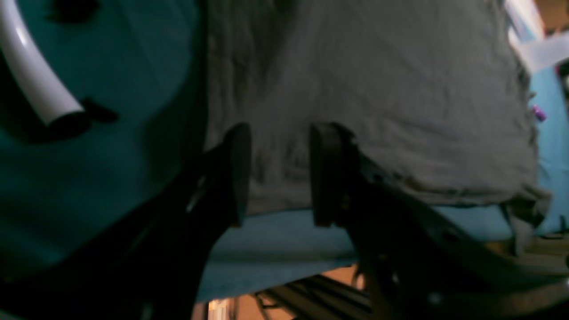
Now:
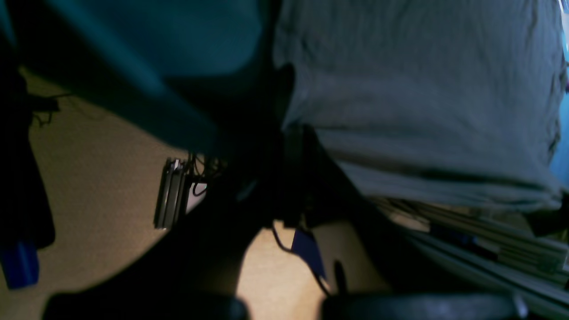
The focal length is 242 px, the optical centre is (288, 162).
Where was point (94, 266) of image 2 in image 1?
out of view
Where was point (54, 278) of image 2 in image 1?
out of view
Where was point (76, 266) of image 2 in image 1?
out of view
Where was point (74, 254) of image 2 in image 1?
out of view
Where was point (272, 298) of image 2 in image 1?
out of view
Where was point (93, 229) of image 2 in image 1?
out of view
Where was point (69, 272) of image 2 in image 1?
out of view
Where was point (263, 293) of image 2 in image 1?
out of view
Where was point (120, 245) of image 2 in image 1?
out of view
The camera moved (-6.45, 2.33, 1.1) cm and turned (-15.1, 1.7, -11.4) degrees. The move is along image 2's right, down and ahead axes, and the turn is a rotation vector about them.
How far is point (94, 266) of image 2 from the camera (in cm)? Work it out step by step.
In image 1: out of view, so can't triangulate
Depth by eye: about 74.4 cm
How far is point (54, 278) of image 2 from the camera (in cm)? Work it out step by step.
In image 1: out of view, so can't triangulate
Depth by eye: about 69.5 cm
